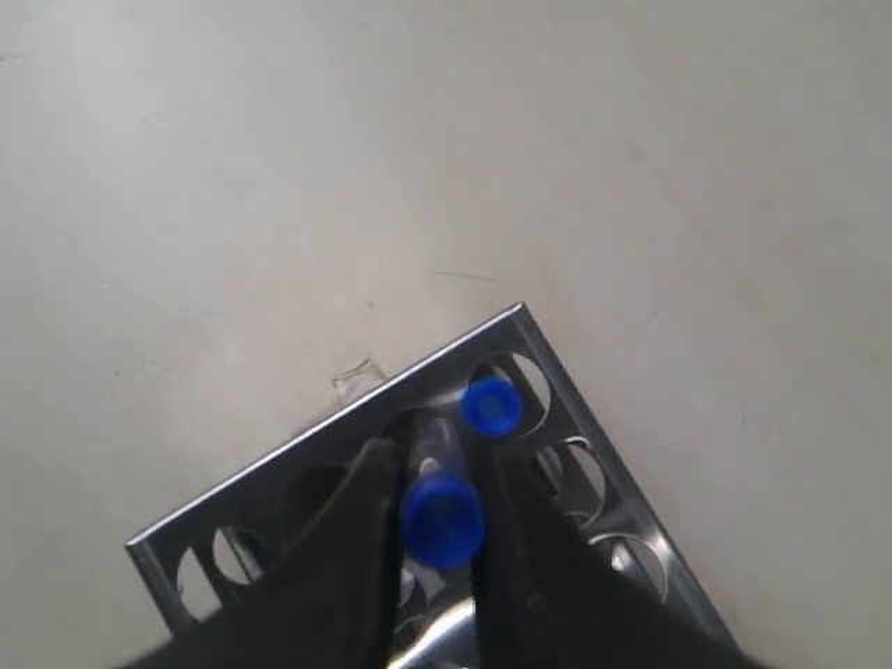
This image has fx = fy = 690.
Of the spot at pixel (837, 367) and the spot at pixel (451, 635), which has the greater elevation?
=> The spot at pixel (451, 635) is higher.
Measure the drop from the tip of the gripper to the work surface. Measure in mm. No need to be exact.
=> The tips are 129 mm up.
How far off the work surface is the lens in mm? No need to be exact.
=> The camera is at 252 mm.
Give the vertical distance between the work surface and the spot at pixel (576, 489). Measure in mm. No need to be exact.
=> It's 85 mm up.
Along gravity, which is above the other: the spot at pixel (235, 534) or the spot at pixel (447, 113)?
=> The spot at pixel (235, 534) is higher.
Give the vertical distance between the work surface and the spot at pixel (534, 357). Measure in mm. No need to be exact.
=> It's 87 mm up.
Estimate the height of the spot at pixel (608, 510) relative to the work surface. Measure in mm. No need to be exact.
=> It's 86 mm up.
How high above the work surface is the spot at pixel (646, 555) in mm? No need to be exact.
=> It's 84 mm up.
